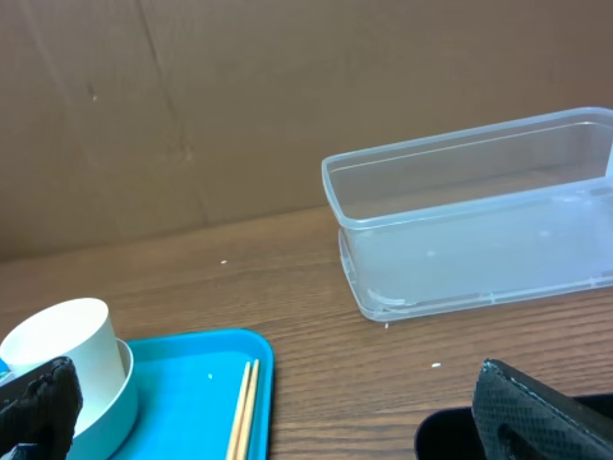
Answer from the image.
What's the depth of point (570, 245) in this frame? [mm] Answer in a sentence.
Relative to the camera, point (570, 245) sits at a depth of 359 millimetres.
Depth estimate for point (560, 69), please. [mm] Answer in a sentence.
Looking through the camera, point (560, 69) is about 556 millimetres away.
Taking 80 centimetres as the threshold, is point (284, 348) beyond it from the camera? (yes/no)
No.
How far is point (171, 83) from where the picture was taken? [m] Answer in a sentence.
The z-distance from the camera to point (171, 83) is 0.542 metres.
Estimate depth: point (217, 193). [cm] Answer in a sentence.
The distance from the camera to point (217, 193) is 62.0 centimetres.
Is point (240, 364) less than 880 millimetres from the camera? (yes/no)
Yes.
